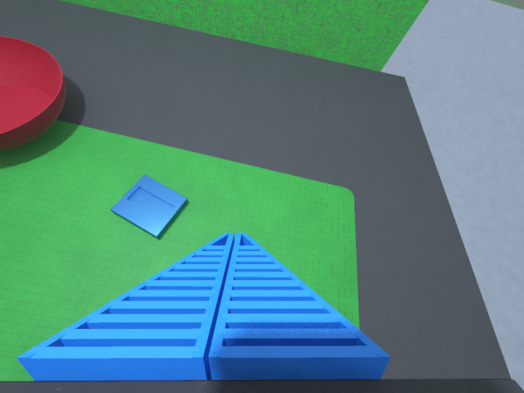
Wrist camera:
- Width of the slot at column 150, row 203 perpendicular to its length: 0.021 m
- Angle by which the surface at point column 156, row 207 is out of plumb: 90°
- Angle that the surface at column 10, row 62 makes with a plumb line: 35°
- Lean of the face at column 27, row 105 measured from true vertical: 90°
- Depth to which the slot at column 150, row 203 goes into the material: 0.003 m
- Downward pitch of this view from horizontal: 61°
